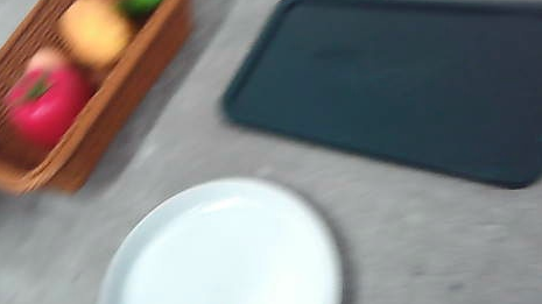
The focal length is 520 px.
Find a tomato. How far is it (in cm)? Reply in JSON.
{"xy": [44, 100], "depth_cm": 48.1}
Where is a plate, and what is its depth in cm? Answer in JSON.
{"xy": [233, 246], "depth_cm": 40.7}
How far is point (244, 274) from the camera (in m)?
0.39
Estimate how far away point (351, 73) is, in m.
0.44
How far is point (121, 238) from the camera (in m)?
0.46
